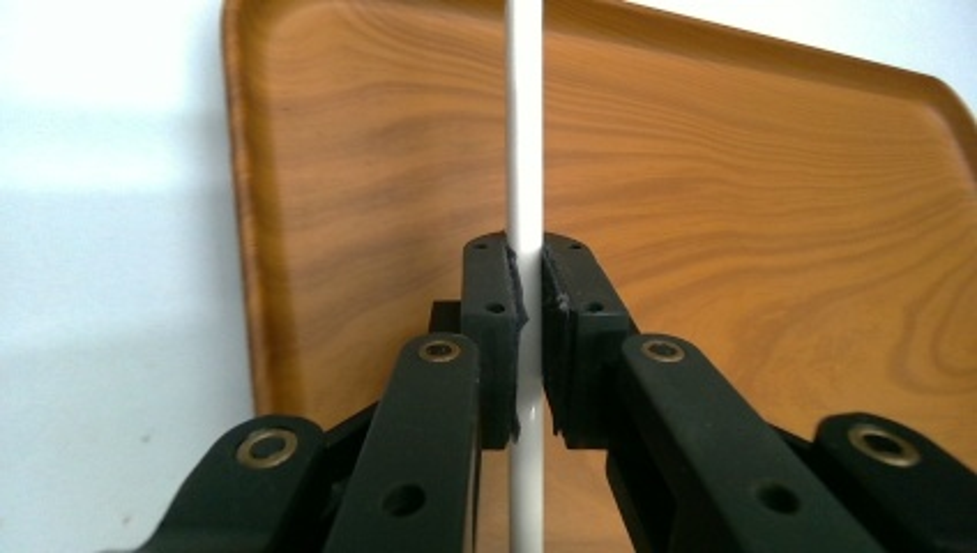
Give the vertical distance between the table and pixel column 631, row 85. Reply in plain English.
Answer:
Its height is 0 millimetres.
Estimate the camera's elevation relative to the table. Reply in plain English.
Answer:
The camera is at 113 millimetres.
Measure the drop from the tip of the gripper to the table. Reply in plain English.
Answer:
The tips are 21 millimetres up.
